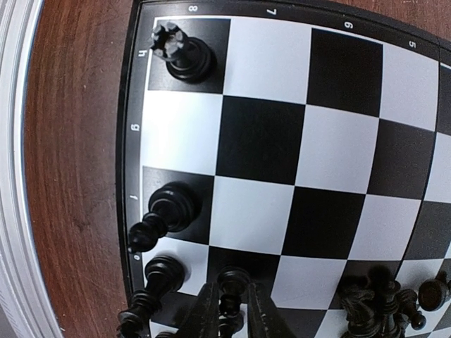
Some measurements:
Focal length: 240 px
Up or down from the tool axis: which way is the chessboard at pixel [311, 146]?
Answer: Up.
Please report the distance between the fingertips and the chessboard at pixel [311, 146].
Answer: 6.9 cm.
